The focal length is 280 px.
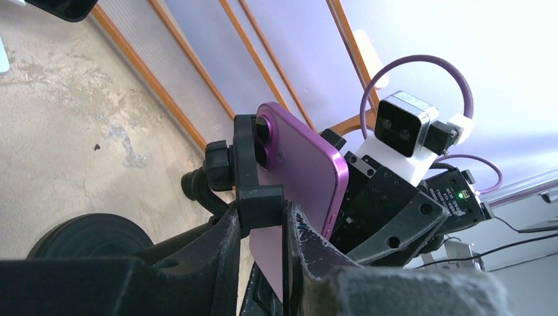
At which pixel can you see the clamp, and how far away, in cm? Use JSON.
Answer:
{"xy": [249, 161], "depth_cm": 14.3}

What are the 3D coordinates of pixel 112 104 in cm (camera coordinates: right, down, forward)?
(-20.3, -6.7, 33.4)

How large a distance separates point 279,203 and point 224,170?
3.8 cm

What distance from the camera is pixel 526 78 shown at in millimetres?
614

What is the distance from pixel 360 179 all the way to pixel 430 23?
52.4 cm

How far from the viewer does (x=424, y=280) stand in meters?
0.032

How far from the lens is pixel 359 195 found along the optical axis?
23.3cm

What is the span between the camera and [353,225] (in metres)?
0.235

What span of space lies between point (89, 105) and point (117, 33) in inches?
4.51

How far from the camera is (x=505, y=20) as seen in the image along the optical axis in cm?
57.5

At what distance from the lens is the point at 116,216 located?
0.871 ft

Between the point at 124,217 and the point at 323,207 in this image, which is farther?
the point at 124,217

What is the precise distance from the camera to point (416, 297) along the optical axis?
3.1 cm

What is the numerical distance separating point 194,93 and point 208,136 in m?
0.084

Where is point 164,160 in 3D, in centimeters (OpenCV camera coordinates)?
(-15.9, -0.1, 37.9)

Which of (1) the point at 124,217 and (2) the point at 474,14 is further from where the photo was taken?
(2) the point at 474,14

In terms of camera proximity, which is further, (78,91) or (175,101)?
(175,101)

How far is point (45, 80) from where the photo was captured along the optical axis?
0.269 metres
